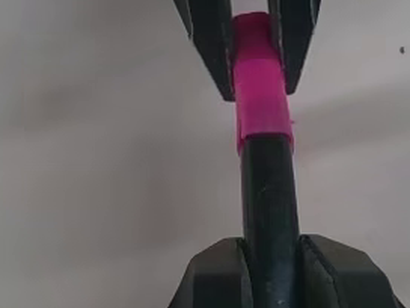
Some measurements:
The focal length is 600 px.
- I want to know how far the black marker at (265, 219) is from the surface at (291, 67). I need it in centimeters.
- 3.8 centimetres
- Say how much deeper the surface at (362, 171) sits than the surface at (317, 290). I need it in centimeters.
- 10.4 centimetres
- what is distance of the black marker at (265, 219) to the camera
I need it in centimeters.
- 9.1 centimetres
- Given 8 centimetres, is the surface at (291, 67) nearer the camera than that?
- nope
- Please give distance of the surface at (362, 171) from the surface at (281, 109). I need it in centimeters.
- 8.3 centimetres
